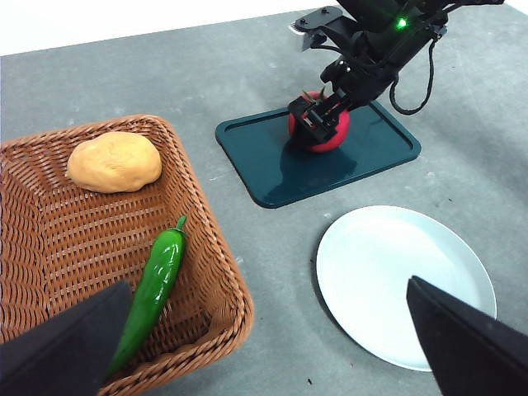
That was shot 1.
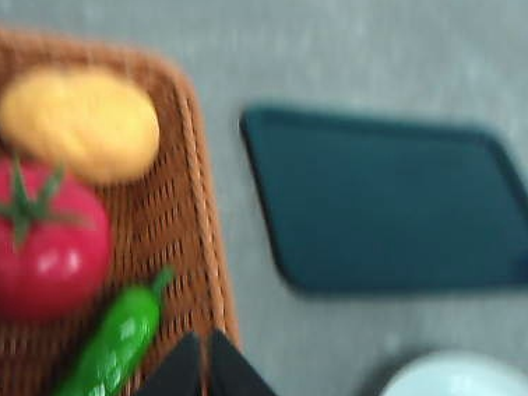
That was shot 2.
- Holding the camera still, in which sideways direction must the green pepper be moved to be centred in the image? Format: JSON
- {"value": "right"}
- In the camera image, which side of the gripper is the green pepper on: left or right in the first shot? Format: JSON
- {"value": "left"}
